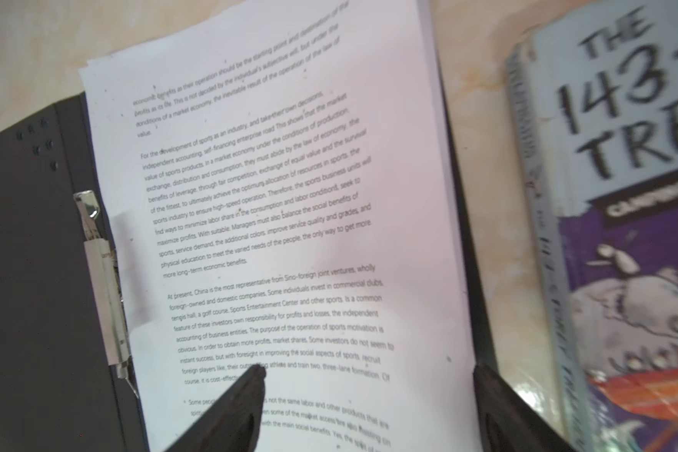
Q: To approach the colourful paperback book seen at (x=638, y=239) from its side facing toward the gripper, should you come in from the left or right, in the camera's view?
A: left
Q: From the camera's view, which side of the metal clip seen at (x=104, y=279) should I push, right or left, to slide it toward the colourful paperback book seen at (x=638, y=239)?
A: left
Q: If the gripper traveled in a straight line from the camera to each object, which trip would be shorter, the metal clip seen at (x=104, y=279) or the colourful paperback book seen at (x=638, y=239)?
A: the colourful paperback book
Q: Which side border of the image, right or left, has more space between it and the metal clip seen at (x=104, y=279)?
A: right
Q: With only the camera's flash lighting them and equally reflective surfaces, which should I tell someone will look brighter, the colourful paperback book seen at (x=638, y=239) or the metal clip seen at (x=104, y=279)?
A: the colourful paperback book
